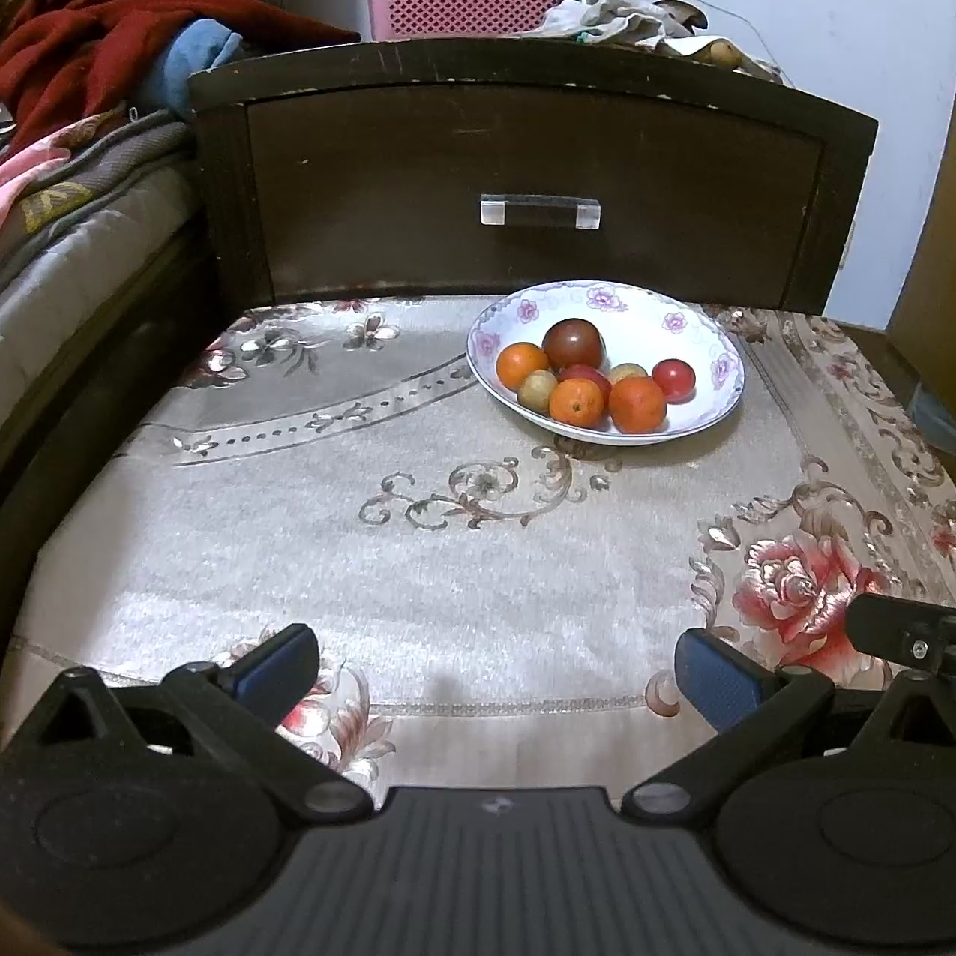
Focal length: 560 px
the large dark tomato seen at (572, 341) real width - 0.04m.
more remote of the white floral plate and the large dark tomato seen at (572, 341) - The white floral plate.
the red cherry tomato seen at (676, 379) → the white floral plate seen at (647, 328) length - 0.08m.
